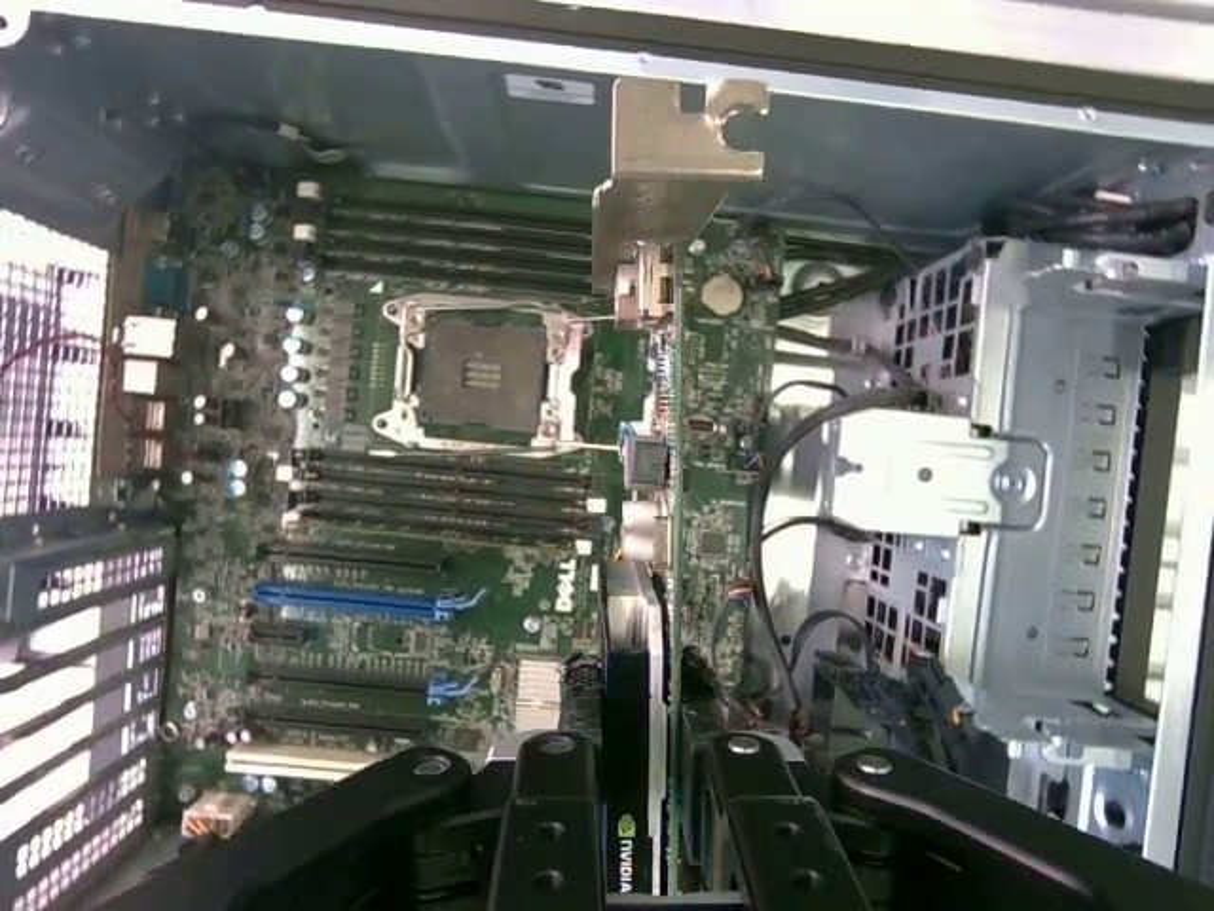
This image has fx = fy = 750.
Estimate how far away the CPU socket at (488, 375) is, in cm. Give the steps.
True size ≈ 8.6 cm
Edges: (396, 367), (572, 383)
Size in the image = √((572 - 396)² + (383 - 367)²) = 177 px
Depth = focal length × true size / size in the image = 750 × 8.6 / 177 = 36.4 cm
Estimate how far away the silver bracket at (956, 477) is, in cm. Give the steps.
True size ≈ 8.6 cm
Edges: (832, 465), (1043, 486)
Size in the image = √((1043 - 832)² + (486 - 465)²) = 212 px
Depth = focal length × true size / size in the image = 750 × 8.6 / 212 = 30.4 cm
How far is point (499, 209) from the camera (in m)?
0.364
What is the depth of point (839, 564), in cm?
39.2
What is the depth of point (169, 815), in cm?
36.9
